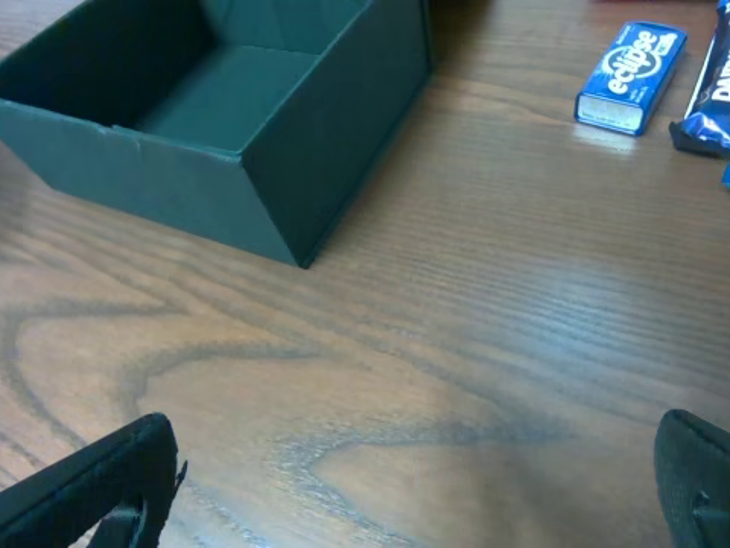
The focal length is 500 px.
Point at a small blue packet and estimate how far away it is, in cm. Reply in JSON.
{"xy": [616, 101], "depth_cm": 26.7}
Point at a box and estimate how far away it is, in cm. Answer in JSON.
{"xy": [204, 113], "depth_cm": 34.9}
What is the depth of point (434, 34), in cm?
36.8
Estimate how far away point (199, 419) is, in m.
0.219
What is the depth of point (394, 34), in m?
0.282
